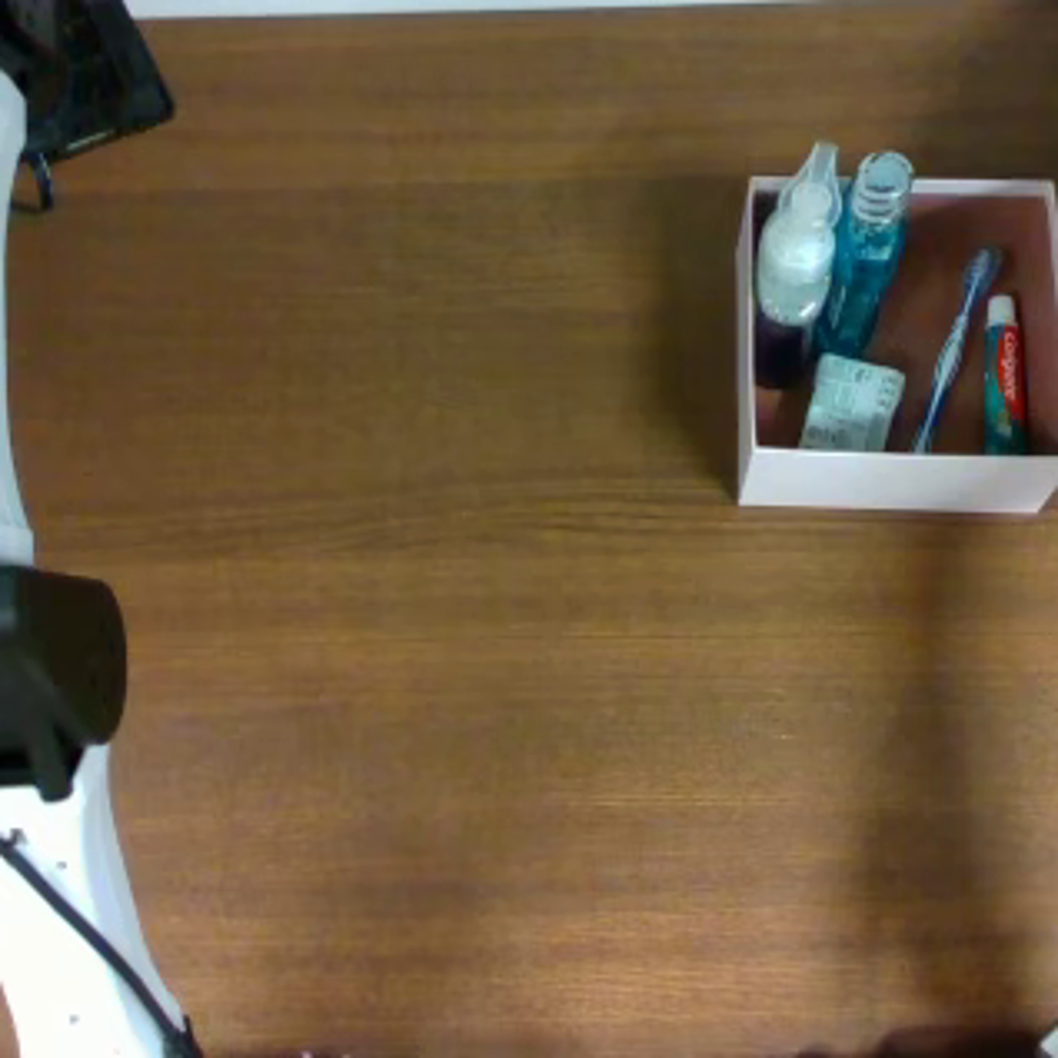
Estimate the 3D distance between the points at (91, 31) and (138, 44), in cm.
2.9
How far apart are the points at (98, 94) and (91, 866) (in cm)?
35.0
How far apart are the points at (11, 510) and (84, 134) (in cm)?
25.3
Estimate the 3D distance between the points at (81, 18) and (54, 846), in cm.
37.7
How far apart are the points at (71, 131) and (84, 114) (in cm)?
1.0
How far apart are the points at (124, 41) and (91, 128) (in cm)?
5.4
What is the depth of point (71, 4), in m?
0.708
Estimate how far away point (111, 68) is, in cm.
71.2
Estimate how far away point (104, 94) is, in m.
0.711
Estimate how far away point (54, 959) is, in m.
0.611
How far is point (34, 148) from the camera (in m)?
0.700
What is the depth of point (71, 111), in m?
0.706
